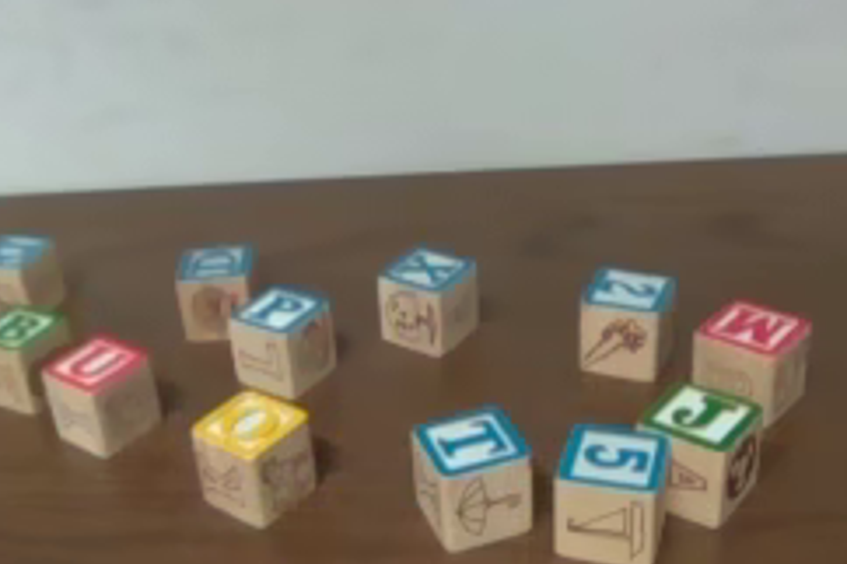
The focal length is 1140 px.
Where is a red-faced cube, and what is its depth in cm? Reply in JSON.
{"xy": [106, 408], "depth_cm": 41.4}
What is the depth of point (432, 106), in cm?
60.5
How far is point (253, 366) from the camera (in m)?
0.446
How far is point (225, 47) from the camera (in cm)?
60.1
